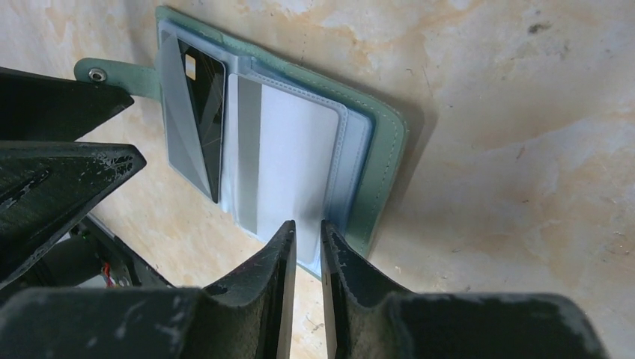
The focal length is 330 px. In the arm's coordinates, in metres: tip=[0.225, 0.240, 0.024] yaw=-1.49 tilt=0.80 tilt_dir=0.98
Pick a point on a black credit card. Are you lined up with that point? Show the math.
Black credit card: pixel (206, 74)
Going straight down, the gripper lands at: (313, 223)
Error right in the image ≈ -0.062 m
Error up in the image ≈ 0.062 m
Image right, in the arm's axes = (cos(yaw), sin(yaw)) = (cos(-1.49), sin(-1.49)) = (0.081, -0.997)
Image up, in the arm's axes = (-sin(yaw), cos(yaw)) = (0.997, 0.081)
Move = error right · image right + error up · image up = -0.062 · (0.081, -0.997) + 0.062 · (0.997, 0.081) = (0.057, 0.067) m
Target = tip + move = (0.225, 0.240) + (0.057, 0.067) = (0.282, 0.307) m
Length of the move = √(0.057² + 0.067²) = 0.088 m
Lined up (within 0.02 m)? 0.088 ≥ 0.02, so no
